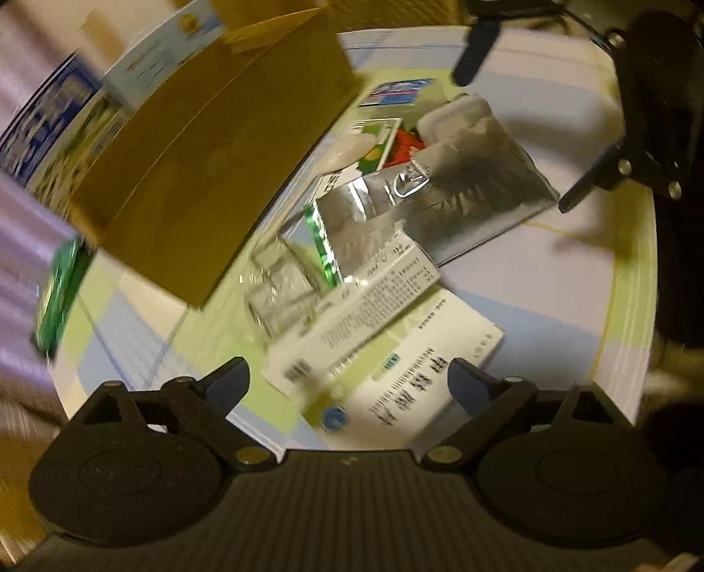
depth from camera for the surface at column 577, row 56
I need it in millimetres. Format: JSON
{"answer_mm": 318}

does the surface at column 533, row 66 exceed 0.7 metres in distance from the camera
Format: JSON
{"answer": false}

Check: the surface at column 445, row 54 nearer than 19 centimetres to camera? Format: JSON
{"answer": false}

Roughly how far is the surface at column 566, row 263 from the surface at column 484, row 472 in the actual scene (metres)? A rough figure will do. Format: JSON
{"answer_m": 0.23}

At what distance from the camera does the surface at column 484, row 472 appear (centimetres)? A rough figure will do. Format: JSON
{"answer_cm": 5}

